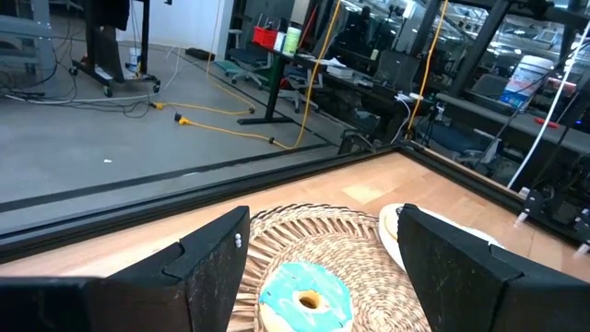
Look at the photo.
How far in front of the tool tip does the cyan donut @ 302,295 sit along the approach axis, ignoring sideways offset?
Around 10 centimetres.
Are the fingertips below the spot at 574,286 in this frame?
No.
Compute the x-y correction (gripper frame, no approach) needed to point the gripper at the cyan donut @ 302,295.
Left by 1 centimetre, down by 13 centimetres.
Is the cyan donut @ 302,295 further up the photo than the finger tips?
No.
